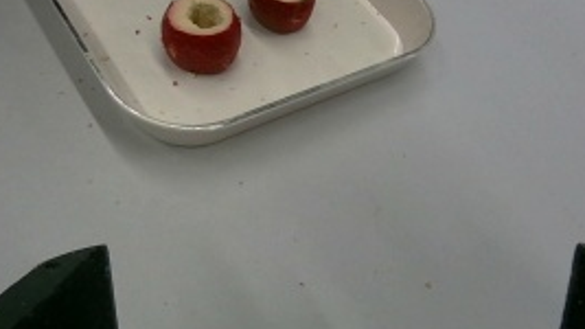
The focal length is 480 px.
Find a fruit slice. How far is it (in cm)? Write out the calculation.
Pixel: (202, 25)
Endpoints: (163, 32), (239, 32)
Size in pixels = 239 - 163 = 76 px
Physical size ≈ 2.8 cm
Distance = focal length * physical size / size in pixels = 480 * 2.8 / 76 = 17.7 cm
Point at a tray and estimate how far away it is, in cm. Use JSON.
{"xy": [369, 29], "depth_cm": 22.5}
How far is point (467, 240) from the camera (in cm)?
18.3
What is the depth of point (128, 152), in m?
0.170
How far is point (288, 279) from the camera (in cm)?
16.0
